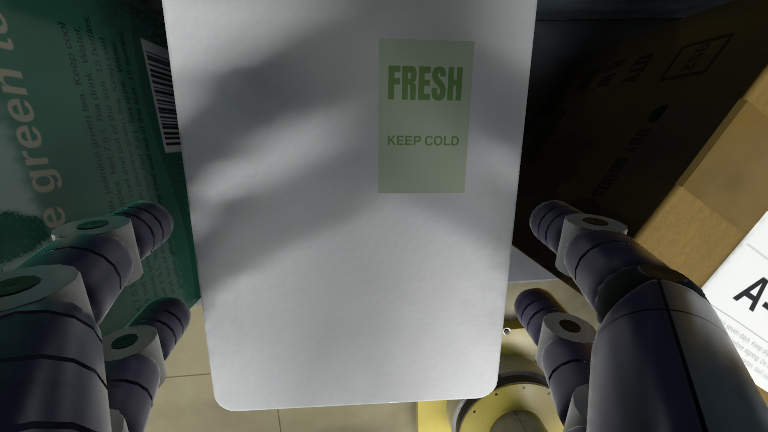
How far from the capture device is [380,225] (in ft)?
0.635

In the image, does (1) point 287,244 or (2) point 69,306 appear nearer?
(2) point 69,306

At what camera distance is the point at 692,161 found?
0.544 feet

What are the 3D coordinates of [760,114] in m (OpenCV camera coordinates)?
(0.181, -0.049, 0.160)

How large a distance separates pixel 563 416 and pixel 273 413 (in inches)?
47.88

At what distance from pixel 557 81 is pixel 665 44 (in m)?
0.112

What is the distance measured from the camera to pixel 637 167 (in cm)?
19.4

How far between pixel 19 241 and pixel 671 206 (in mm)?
307

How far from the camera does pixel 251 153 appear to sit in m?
0.178

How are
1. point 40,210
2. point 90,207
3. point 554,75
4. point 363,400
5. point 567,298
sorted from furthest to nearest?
1. point 567,298
2. point 554,75
3. point 363,400
4. point 90,207
5. point 40,210

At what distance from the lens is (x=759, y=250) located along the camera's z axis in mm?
178

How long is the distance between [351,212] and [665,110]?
0.195m

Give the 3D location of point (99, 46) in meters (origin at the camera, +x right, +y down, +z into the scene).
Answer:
(-0.172, -0.103, 0.202)

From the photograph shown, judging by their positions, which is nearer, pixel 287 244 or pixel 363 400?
pixel 287 244

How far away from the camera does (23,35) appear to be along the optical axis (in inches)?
6.11

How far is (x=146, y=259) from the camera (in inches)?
9.01

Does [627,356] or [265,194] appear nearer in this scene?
[627,356]

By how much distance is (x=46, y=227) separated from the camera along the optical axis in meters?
0.159

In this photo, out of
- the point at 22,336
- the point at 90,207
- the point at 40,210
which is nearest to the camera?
the point at 22,336

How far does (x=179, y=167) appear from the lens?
28.0 centimetres

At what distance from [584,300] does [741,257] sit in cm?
107.2

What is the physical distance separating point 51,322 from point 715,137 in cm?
26.2

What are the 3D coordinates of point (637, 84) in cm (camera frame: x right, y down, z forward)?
(17.7, -9.2, 23.3)
